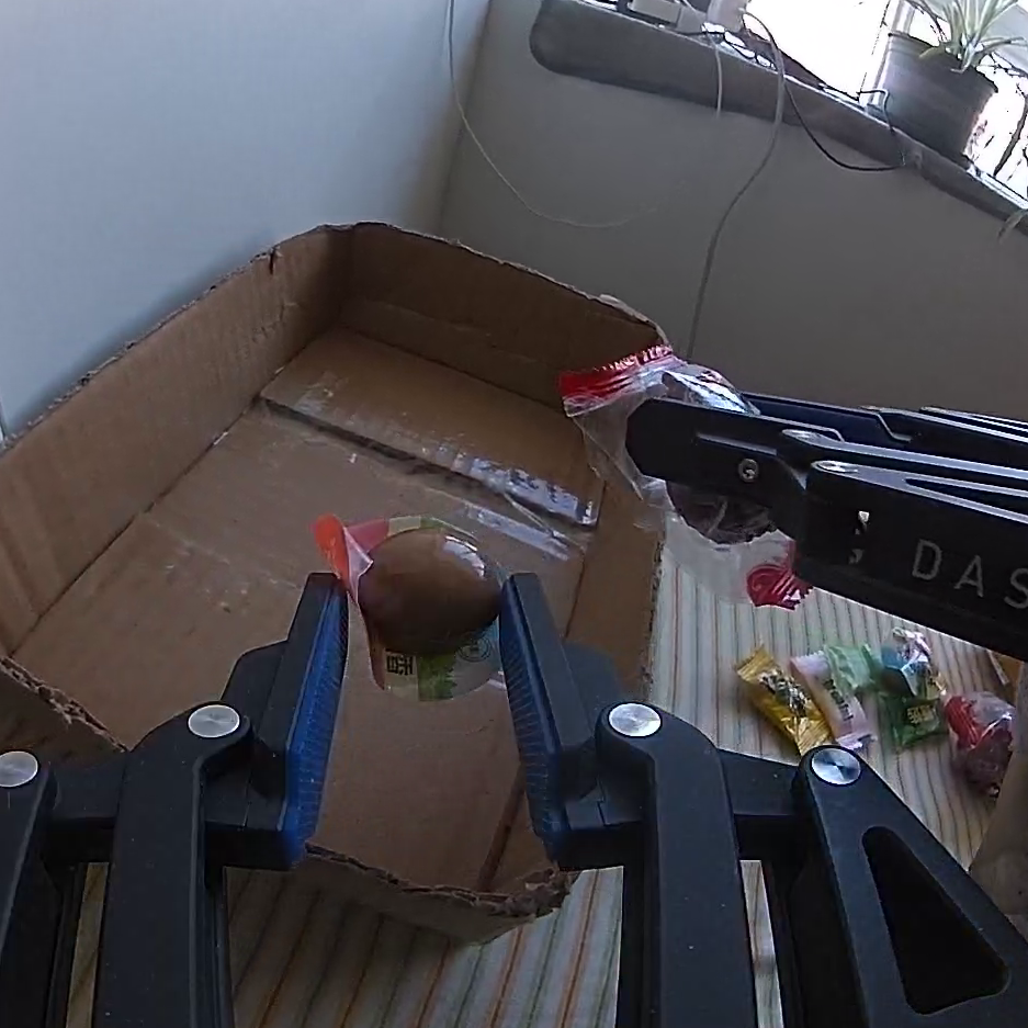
**What gripper opening do I need for the small round brown snack?**
Probably around 2.5 centimeters.

**How far does the cardboard box lie from the point of view of this shot?**
Around 31.5 centimeters.

